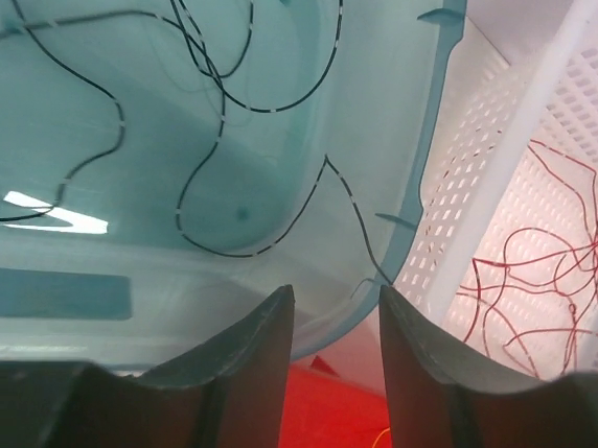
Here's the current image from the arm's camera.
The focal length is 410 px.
Would the gripper still be short of the white basket near 591,96 after advancing 0.093 m in the direction it points? yes
Is the white basket near 591,96 on the left or right of the gripper as seen in the photo? right
